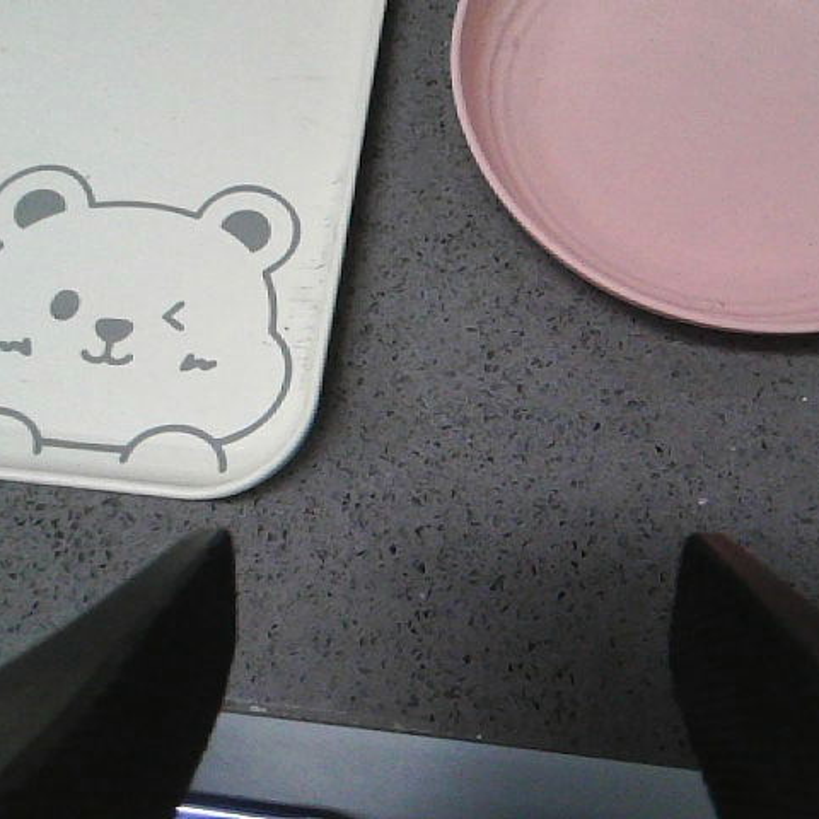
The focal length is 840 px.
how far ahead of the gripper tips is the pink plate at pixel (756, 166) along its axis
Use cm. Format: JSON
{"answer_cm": 20.8}
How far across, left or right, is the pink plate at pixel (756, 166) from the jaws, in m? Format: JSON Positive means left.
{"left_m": -0.107}
